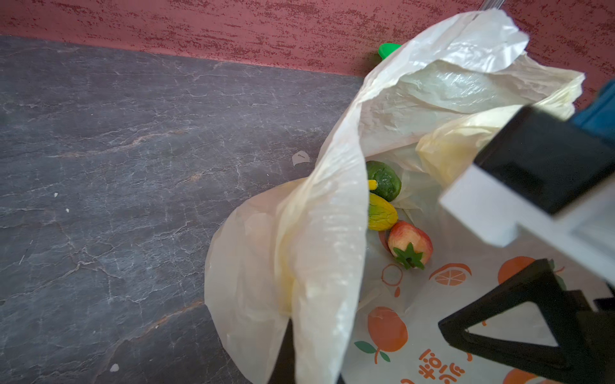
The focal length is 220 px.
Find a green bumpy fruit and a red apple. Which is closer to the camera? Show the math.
Green bumpy fruit: pixel (383, 179), depth ≈ 33.5 cm
Red apple: pixel (411, 244), depth ≈ 29.1 cm
Comparison: 29.1 < 33.5
Closer: red apple
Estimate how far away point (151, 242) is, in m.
0.259
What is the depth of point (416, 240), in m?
0.290
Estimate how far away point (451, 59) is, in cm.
13.7
